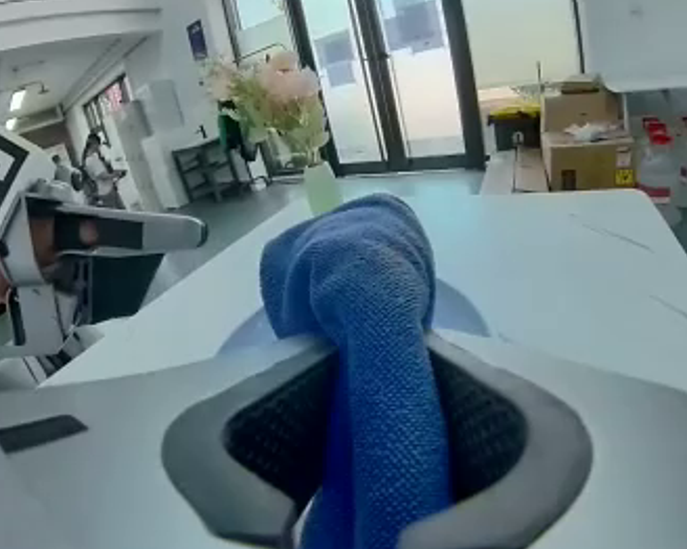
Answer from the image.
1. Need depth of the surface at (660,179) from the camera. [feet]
3.6ft
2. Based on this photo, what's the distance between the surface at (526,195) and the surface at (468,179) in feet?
7.2ft
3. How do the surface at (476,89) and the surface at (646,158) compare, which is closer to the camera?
the surface at (646,158)
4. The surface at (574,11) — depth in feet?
4.5ft
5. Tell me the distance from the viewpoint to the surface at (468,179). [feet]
8.0ft
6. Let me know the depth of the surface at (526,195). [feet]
1.5ft
